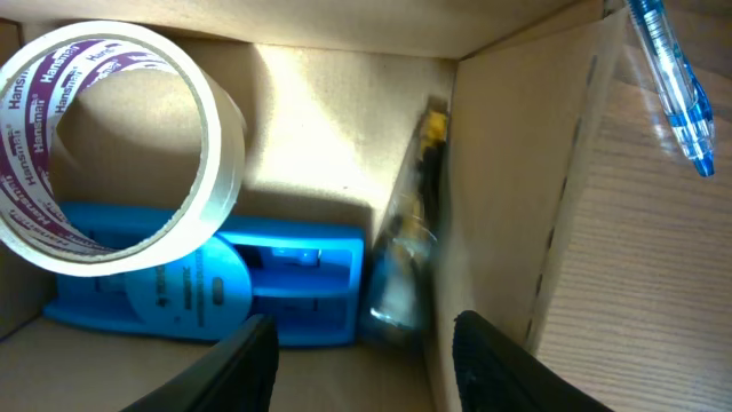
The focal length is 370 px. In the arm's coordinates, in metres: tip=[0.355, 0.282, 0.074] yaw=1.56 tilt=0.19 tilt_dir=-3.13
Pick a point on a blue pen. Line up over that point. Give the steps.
Blue pen: at (682, 95)
Spot straight below the gripper: (363, 247)
Gap right in the picture ≈ 0.130 m
Gap up in the picture ≈ 0.065 m
Picture right, in the arm's axes = (cos(yaw), sin(yaw)) = (cos(1.56), sin(1.56)) = (0.011, 1.000)
Picture up, in the arm's axes = (-sin(yaw), cos(yaw)) = (-1.000, 0.011)
Move = gap right × picture right + gap up × picture up = 0.130 × (0.011, 1.000) + 0.065 × (-1.000, 0.011) = (-0.064, 0.131) m
New position = tip + move = (0.355, 0.282) + (-0.064, 0.131) = (0.291, 0.413) m
Distance to move = √((-0.064)² + 0.131²) = 0.146 m
Lined up before moving (within 0.02 m)? 0.146 ≥ 0.02, so no
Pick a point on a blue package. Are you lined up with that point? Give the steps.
Blue package: at (276, 268)
Spot straight below the gripper: (363, 247)
Gap right in the picture ≈ -0.038 m
Gap up in the picture ≈ -0.008 m
Picture right, in the arm's axes = (cos(yaw), sin(yaw)) = (cos(1.56), sin(1.56)) = (0.011, 1.000)
Picture up, in the arm's axes = (-sin(yaw), cos(yaw)) = (-1.000, 0.011)
Move = gap right × picture right + gap up × picture up = -0.038 × (0.011, 1.000) + (-0.008) × (-1.000, 0.011) = (0.008, -0.038) m
New position = tip + move = (0.355, 0.282) + (0.008, -0.038) = (0.363, 0.244) m
Distance to move = √(0.008² + (-0.038)²) = 0.039 m
Lined up (within 0.02 m)? 0.039 ≥ 0.02, so no
